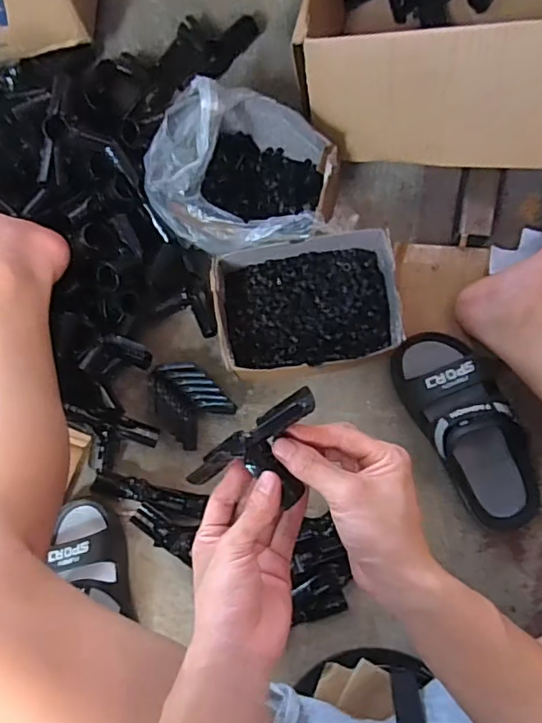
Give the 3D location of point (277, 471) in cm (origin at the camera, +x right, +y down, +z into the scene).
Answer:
(0.5, 8.1, 39.4)

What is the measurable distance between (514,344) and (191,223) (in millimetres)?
390

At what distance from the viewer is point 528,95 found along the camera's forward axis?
62.4cm

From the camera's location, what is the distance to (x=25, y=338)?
587 mm

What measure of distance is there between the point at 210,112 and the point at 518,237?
42.1 centimetres

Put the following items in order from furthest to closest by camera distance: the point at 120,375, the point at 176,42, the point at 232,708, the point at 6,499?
1. the point at 176,42
2. the point at 120,375
3. the point at 6,499
4. the point at 232,708

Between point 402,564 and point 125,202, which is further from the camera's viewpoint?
point 125,202

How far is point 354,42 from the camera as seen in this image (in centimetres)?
65.4

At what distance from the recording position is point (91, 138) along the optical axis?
26.06 inches

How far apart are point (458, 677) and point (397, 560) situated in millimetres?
88

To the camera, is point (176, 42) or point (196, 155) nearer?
point (196, 155)

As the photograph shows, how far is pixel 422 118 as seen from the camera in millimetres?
678

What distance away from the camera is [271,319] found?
0.692 m

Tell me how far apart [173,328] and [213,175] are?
0.208 metres

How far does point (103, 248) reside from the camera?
2.248 ft

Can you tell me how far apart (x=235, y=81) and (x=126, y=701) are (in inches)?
31.21

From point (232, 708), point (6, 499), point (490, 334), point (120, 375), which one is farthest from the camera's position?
point (120, 375)

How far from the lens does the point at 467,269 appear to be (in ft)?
2.388

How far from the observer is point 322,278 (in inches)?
27.43

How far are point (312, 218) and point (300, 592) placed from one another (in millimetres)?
451

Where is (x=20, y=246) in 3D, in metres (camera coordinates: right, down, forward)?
(-0.286, -0.130, 0.614)

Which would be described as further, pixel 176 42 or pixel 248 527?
pixel 176 42

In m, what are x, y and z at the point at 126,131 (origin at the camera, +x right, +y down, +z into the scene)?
(-0.178, -0.279, 0.683)
